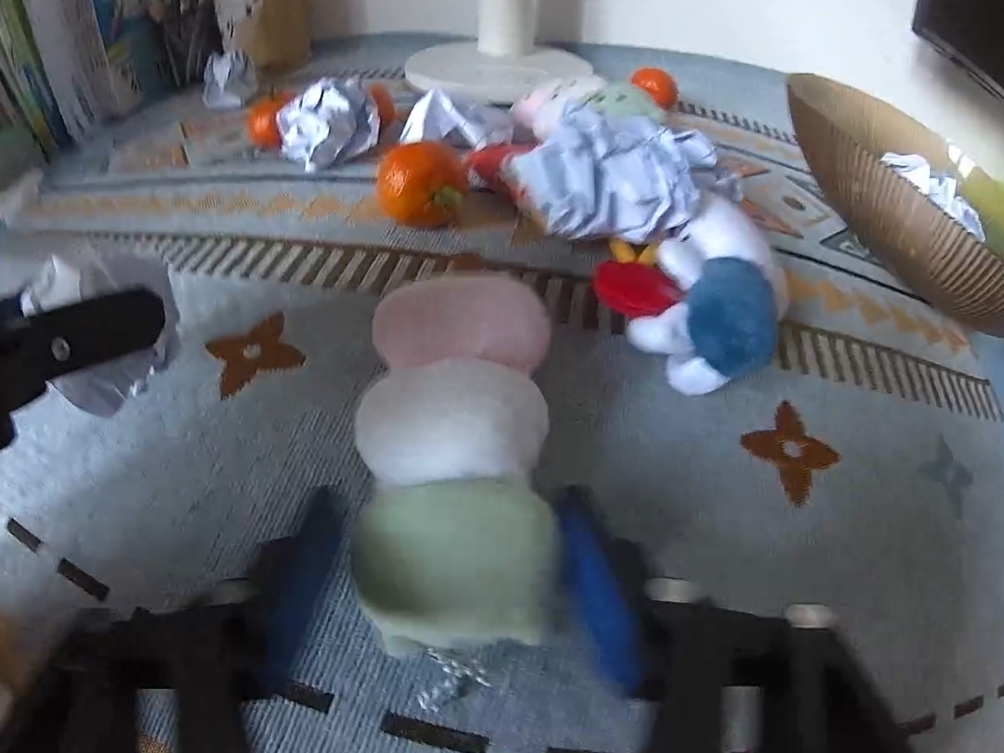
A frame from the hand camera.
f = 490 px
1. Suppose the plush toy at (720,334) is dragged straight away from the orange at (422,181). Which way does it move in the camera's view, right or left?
Right
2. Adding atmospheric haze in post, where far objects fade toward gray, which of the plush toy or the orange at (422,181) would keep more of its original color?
The plush toy
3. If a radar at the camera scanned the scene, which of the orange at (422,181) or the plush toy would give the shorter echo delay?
The plush toy
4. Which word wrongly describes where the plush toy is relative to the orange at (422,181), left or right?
Left
